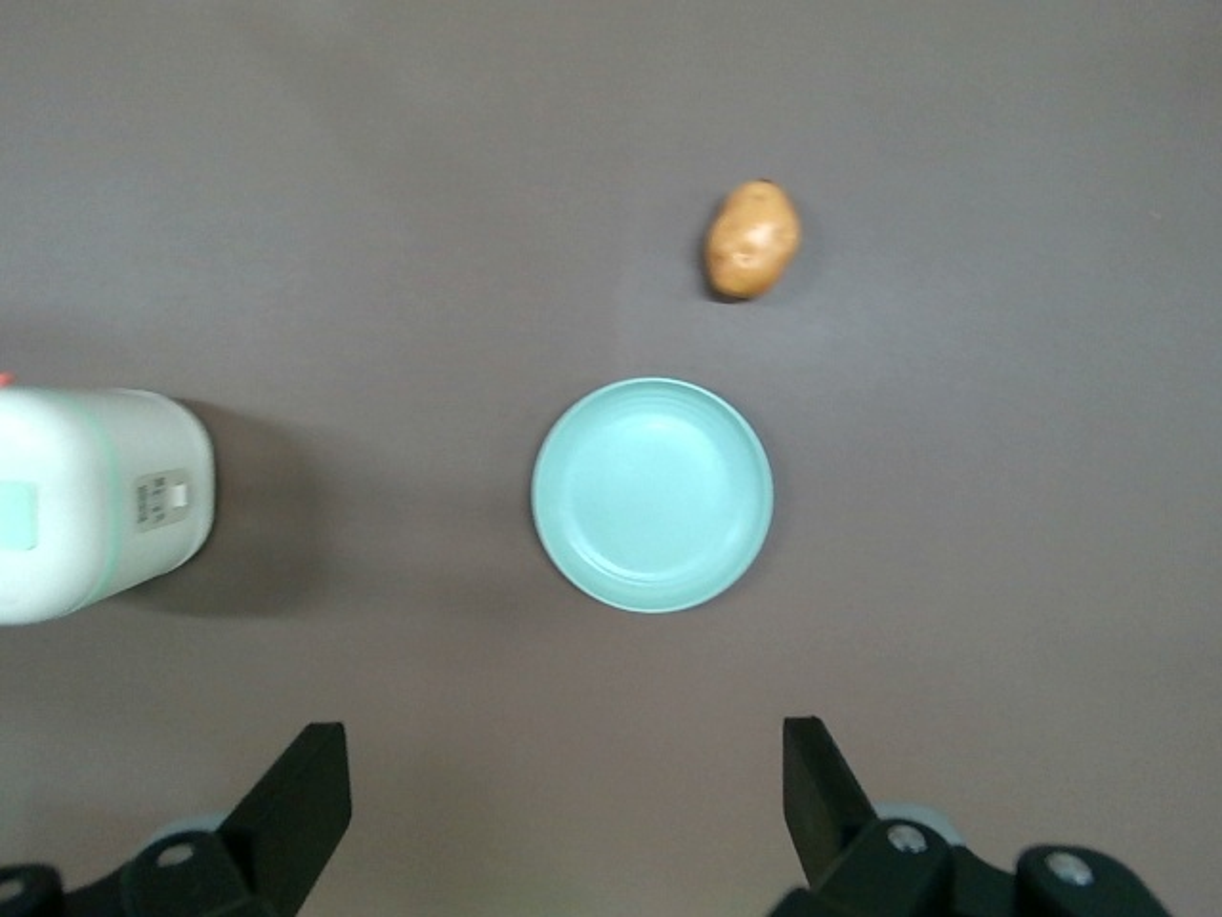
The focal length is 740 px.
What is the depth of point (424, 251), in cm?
62.7
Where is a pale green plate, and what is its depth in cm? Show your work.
Position in the image: (652, 495)
Endpoints: (533, 495), (772, 495)
Span in the image = 772 - 533 = 239 px
True span ≈ 19.9 cm
Depth = focal length · true span / span in the image = 740 · 19.9 / 239 = 61.6 cm
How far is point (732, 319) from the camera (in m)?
0.622
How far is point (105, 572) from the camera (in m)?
0.510
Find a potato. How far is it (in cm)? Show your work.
Position in the image: (753, 239)
Endpoints: (724, 292), (781, 187)
Span in the image = √((781 - 724)² + (292 - 187)²) = 119 px
True span ≈ 9.2 cm
Depth = focal length · true span / span in the image = 740 · 9.2 / 119 = 57.2 cm
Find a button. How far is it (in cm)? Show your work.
Position in the image: (20, 497)
Endpoints: (18, 482), (18, 549)
Span in the image = 549 - 482 = 67 px
True span ≈ 4.3 cm
Depth = focal length · true span / span in the image = 740 · 4.3 / 67 = 47.5 cm
